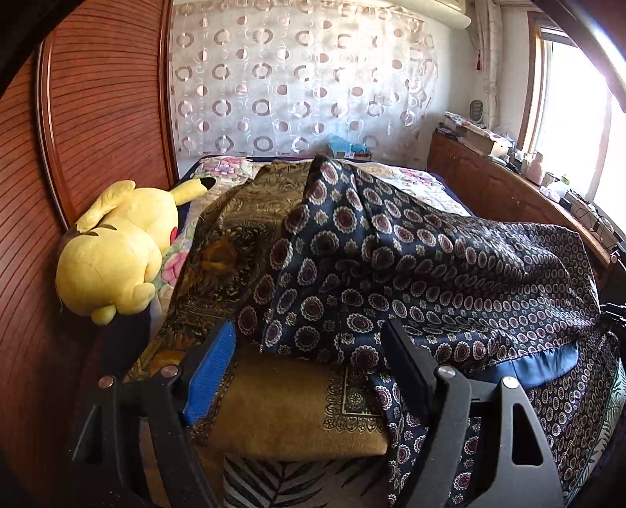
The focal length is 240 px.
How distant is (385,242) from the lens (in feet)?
0.42

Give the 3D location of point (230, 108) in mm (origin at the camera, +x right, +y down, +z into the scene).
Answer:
(-585, -1189, 1509)

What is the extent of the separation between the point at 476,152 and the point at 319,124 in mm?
1256

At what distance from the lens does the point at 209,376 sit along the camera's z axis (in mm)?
77

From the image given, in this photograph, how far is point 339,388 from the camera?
116 millimetres

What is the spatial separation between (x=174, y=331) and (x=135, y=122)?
0.86m

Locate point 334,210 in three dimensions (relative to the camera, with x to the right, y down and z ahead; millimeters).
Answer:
(15, -28, 127)

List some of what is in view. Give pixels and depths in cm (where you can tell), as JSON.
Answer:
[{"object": "wooden wardrobe", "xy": [98, 98]}, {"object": "yellow plush toy", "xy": [117, 254], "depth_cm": 33.4}]

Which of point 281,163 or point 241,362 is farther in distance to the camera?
point 281,163

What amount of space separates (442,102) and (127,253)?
244.4cm

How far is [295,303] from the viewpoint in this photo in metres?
0.12

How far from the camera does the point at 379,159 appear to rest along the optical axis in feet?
6.25

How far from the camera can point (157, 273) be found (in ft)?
1.40

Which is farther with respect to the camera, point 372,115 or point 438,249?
point 372,115

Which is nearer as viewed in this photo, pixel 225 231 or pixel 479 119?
pixel 225 231

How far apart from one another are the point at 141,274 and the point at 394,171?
4.475 ft

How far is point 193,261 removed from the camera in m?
0.18

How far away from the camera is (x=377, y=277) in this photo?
0.448ft
